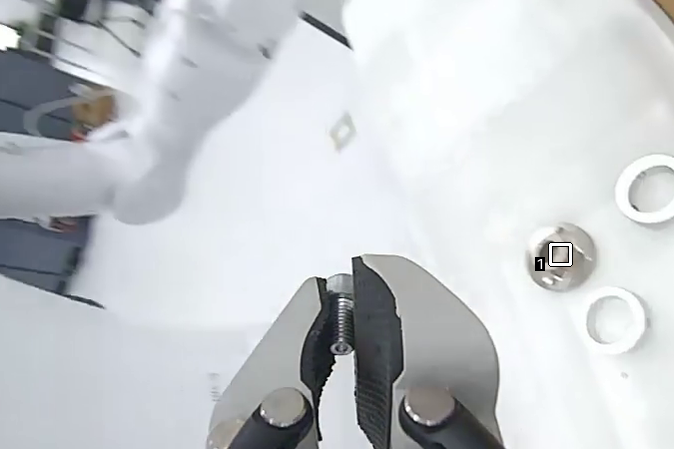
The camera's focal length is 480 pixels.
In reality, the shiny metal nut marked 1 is 0.054 m wide.
